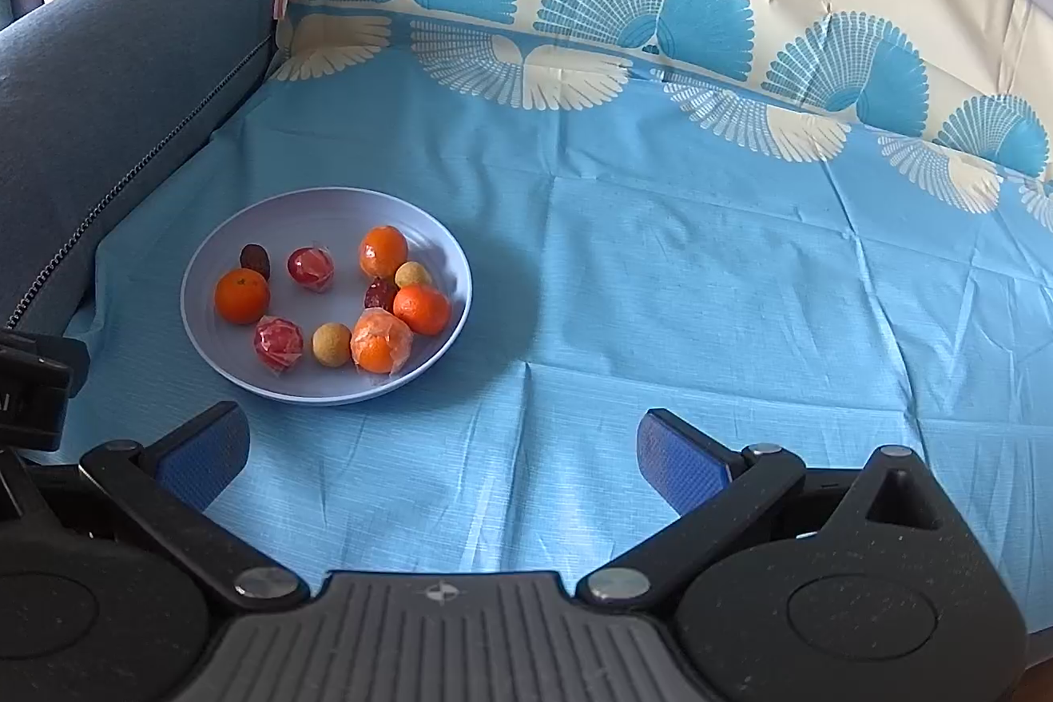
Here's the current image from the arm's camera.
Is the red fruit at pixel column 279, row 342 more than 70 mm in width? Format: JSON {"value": false}
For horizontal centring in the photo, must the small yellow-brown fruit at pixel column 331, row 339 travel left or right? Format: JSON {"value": "right"}
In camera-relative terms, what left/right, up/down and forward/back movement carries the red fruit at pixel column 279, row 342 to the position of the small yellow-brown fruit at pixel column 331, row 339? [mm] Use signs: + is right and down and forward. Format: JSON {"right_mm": 32, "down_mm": -2, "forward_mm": 9}
